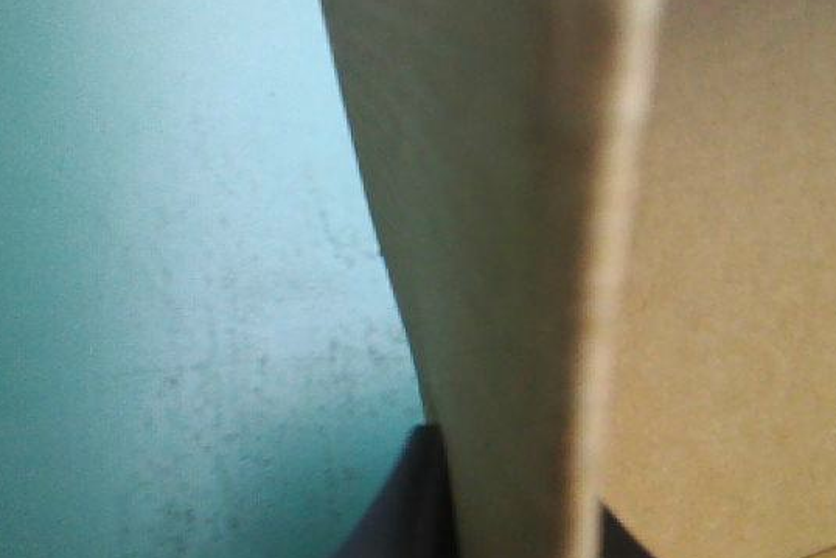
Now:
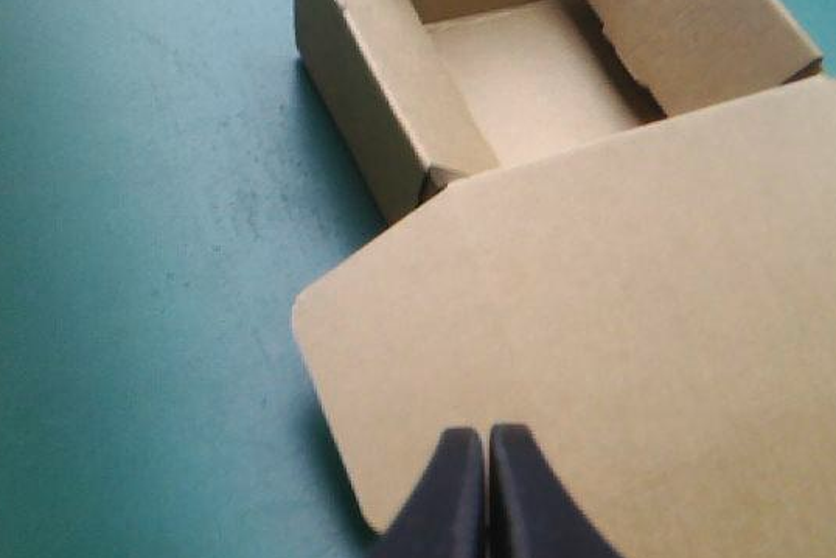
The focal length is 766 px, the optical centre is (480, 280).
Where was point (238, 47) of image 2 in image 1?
[187, 264]
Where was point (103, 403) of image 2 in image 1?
out of view
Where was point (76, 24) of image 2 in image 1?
out of view
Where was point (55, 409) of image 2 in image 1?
out of view
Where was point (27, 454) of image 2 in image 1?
out of view
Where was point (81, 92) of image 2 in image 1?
out of view
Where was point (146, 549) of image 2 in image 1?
out of view
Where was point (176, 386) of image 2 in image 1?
out of view
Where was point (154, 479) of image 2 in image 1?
out of view
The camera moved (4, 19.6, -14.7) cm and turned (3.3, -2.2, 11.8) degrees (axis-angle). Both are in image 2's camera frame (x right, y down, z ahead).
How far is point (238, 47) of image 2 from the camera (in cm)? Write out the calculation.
In image 1: (187, 264)
Lens distortion: small
Without the rotation = (187, 264) rotated by (-3.3, 2.2, -11.8) degrees = (227, 364)
Shift in y = 364 - 47 = 317 px
Pixels from centre = 364 - 280 = 84 px
Depth = (focal length · move down - pixels from centre · move ahead) / shift = (766 · 19.6 - 84 · (-14.7)) / 317 = (15013.6 - (-1234.8)) / 317 = 16248.4 / 317 = 51.3 cm
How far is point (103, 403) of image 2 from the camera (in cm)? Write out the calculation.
In image 1: out of view, so can't triangulate
Estimated depth ≈ 39.5 cm
